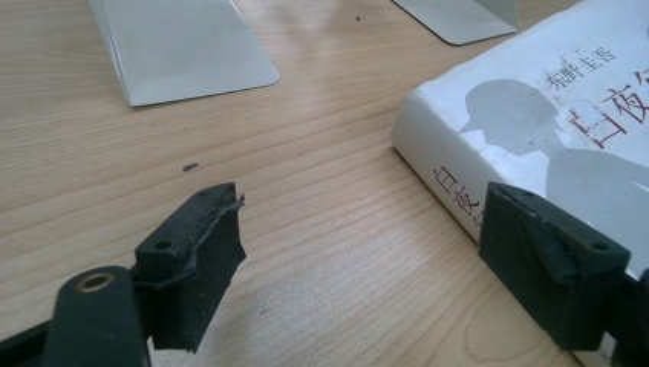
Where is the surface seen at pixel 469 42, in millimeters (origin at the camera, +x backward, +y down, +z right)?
(-267, -115, 117)

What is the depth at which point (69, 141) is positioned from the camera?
0.155m

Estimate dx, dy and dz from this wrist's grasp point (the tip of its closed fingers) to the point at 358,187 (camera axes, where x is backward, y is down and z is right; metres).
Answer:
(-0.052, -0.006, 0.007)

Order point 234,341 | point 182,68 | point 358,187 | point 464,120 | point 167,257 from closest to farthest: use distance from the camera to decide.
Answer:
point 167,257
point 234,341
point 464,120
point 358,187
point 182,68

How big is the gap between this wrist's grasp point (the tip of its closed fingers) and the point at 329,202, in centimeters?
4.5

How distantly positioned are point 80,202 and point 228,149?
6.6 centimetres

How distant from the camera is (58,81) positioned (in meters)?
0.176

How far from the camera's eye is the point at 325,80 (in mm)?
212

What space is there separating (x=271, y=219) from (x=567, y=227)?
110 mm

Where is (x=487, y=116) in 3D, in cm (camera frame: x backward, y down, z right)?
(-14.7, -3.0, 7.2)

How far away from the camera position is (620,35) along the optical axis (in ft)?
0.526

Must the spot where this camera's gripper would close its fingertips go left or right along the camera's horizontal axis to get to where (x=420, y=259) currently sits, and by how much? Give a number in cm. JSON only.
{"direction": "right", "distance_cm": 3.3}

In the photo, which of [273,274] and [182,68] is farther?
[182,68]

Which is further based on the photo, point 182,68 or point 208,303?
point 182,68

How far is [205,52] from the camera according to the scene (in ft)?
0.681

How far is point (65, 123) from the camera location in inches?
6.31

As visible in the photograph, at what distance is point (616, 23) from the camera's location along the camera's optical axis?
0.540ft

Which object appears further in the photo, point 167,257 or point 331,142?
point 331,142

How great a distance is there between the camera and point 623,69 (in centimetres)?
15.1

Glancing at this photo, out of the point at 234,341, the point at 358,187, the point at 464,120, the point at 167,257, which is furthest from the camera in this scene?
the point at 358,187

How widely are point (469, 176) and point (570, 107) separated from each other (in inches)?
2.26

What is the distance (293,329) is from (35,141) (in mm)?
145

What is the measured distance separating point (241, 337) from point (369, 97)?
0.153 metres

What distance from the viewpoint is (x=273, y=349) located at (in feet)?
0.385

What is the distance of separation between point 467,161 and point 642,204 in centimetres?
6.4

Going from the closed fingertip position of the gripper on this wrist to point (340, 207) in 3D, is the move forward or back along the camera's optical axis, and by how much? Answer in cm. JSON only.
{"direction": "forward", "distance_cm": 4.3}

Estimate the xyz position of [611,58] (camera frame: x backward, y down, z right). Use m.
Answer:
(-0.155, -0.059, 0.134)
